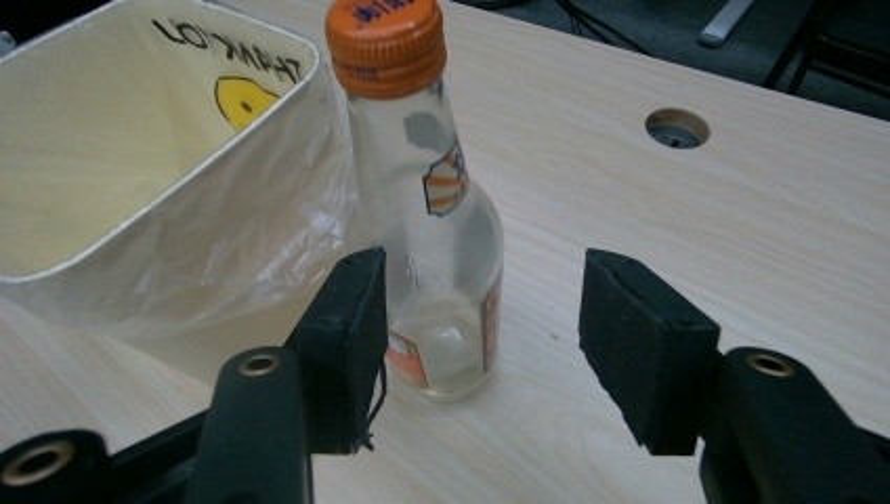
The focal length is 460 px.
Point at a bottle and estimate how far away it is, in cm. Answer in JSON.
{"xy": [427, 215], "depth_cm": 13.9}
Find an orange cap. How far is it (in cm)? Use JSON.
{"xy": [385, 34], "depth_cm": 9.8}
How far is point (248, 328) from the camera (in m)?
0.24
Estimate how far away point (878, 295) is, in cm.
27.4
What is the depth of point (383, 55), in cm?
10.0
